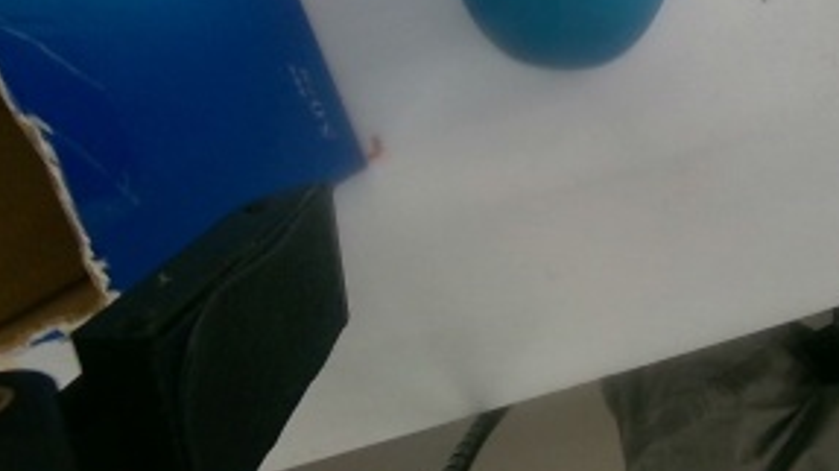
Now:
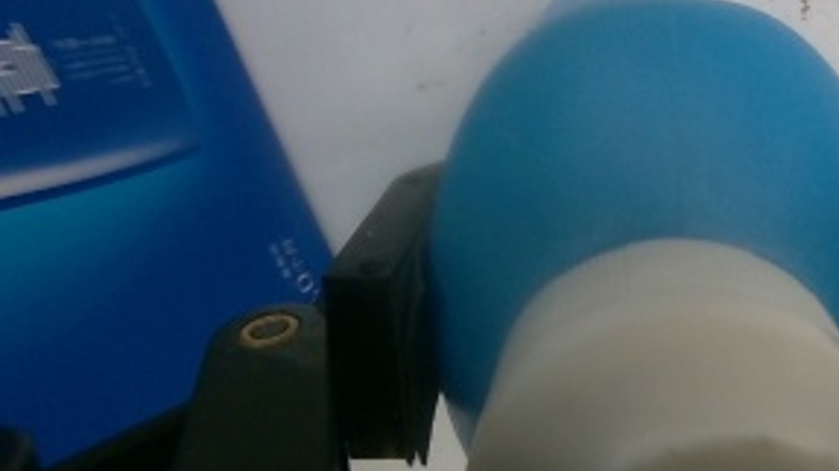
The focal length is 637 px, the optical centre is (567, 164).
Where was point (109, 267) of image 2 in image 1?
[160, 6]
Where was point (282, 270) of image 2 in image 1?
[299, 89]
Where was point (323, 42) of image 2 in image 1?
out of view
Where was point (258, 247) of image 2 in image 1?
[278, 62]
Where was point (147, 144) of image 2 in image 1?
out of view
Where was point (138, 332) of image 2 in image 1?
[180, 63]
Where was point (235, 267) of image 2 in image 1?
[258, 65]
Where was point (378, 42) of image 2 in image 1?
out of view
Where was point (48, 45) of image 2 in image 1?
out of view
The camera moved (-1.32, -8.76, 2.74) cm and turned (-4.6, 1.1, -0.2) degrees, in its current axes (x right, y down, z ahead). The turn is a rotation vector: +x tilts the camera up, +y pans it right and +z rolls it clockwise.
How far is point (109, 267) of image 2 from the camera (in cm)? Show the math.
In image 1: (160, 6)
Lens distortion: small
Corrected for the turn = (160, 6) rotated by (4.6, -1.1, 0.2) degrees = (133, -53)
Shift in y = -53 - 267 = -320 px
Pixels from centre = -53 - 164 = -217 px
Depth = (focal length * move down - pixels from centre * move ahead) / shift = (637 * (-8.76) - (-217) * 2.74) / (-320) = (-5580.12 - (-594.58)) / (-320) = -4985.54 / (-320) = 15.6 cm
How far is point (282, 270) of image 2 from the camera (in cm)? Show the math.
In image 1: (299, 89)
Lens distortion: small
Corrected for the turn = (299, 89) rotated by (4.6, -1.1, 0.2) degrees = (281, 35)
Shift in y = 35 - 270 = -235 px
Pixels from centre = 35 - 164 = -129 px
Depth = (focal length * move down - pixels from centre * move ahead) / shift = (637 * (-8.76) - (-129) * 2.74) / (-235) = (-5580.12 - (-353.46)) / (-235) = -5226.66 / (-235) = 22.2 cm
